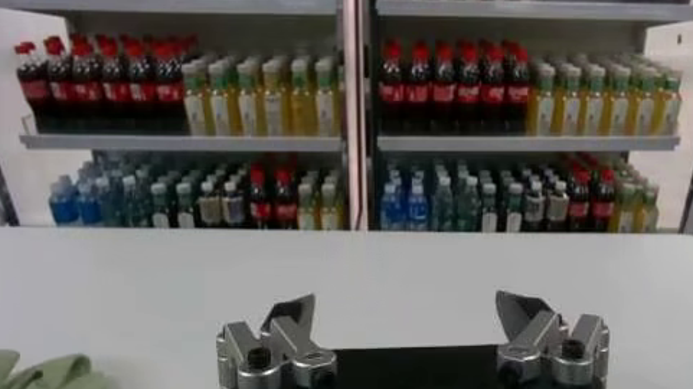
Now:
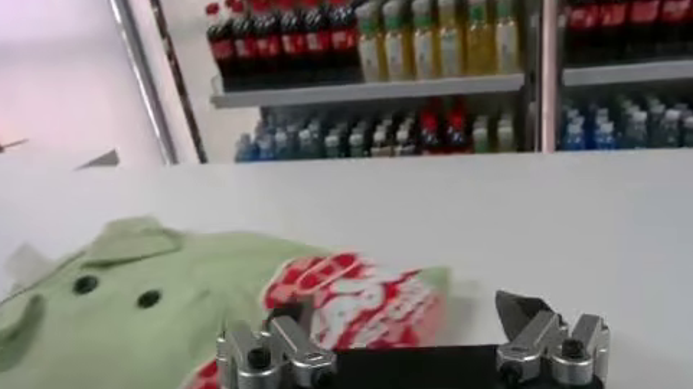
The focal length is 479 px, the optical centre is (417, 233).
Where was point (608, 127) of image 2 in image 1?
[419, 189]
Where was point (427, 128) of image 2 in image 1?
[254, 182]
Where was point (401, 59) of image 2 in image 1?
[227, 116]
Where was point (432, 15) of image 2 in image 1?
[257, 78]
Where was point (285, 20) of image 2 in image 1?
[107, 68]
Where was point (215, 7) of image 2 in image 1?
[29, 47]
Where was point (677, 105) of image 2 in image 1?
[481, 172]
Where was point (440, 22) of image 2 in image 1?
[264, 85]
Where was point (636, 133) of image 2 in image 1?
[443, 195]
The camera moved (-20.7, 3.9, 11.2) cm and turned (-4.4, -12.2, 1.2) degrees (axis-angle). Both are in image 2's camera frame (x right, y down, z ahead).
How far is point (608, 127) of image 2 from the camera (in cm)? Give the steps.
Same point in image 1: (419, 189)
Lens distortion: small
Corrected for the turn = (419, 189) rotated by (4.4, 12.2, -1.2) degrees = (522, 149)
Disparity in x = 522 − 608 = -86 px
Pixels from centre = 522 − 417 = 105 px
Depth = (focal length × move right − pixels from centre × move ahead) ÷ disparity = (479 × (-20.7) − 105 × 11.2) ÷ (-86) = (-9915.3 − 1176) ÷ (-86) = -11091.3 ÷ (-86) = 129.0 cm
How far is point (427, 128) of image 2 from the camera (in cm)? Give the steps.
Same point in image 1: (254, 182)
Lens distortion: small
Corrected for the turn = (254, 182) rotated by (4.4, 12.2, -1.2) degrees = (359, 150)
Disparity in x = 359 − 427 = -68 px
Pixels from centre = 359 − 417 = -58 px
Depth = (focal length × move right − pixels from centre × move ahead) ÷ disparity = (479 × (-20.7) − (-58) × 11.2) ÷ (-68) = (-9915.3 − (-649.6)) ÷ (-68) = -9265.7 ÷ (-68) = 136.3 cm
